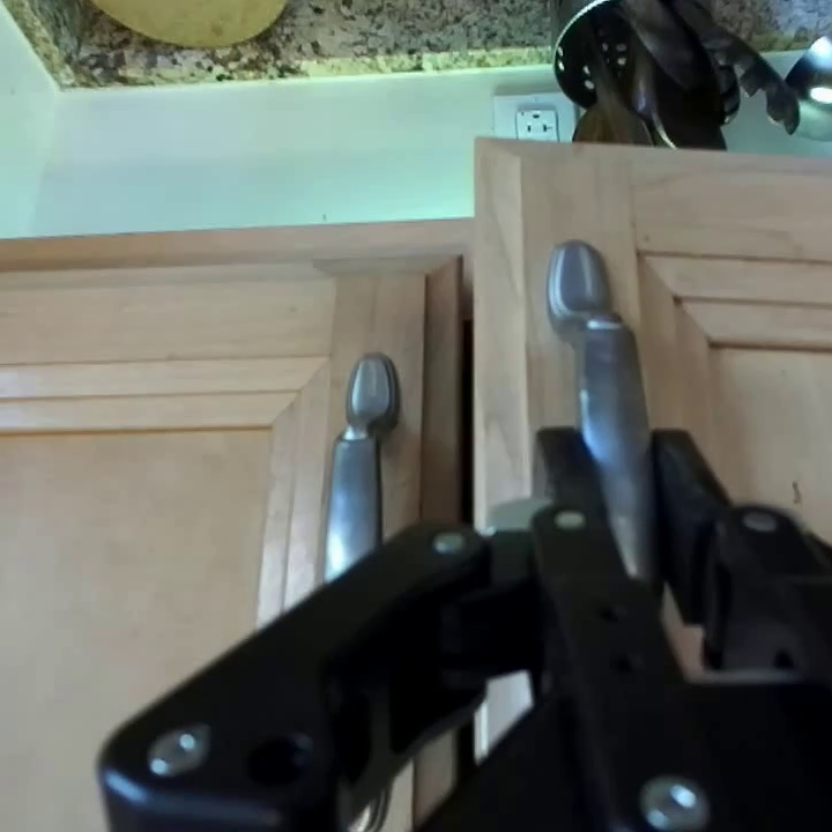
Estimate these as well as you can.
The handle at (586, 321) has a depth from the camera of 186 millimetres.
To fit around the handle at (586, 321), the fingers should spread 13 millimetres.
